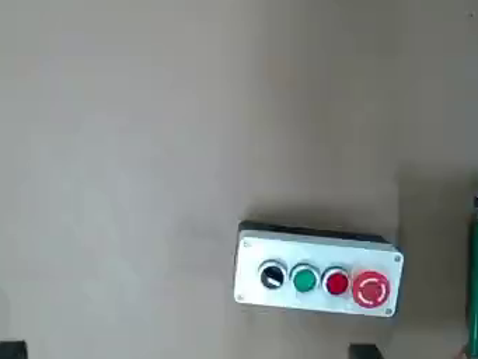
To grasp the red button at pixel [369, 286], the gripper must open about 4 cm.
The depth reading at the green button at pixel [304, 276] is 55 cm.
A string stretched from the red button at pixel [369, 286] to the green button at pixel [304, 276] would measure 6 cm.
